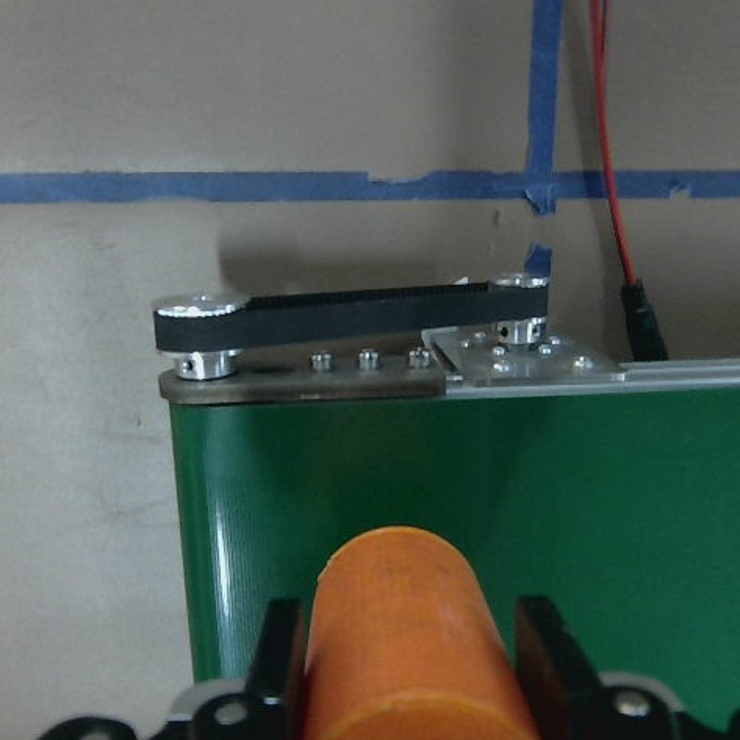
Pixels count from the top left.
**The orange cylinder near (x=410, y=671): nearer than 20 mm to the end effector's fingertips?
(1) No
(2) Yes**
(1) No

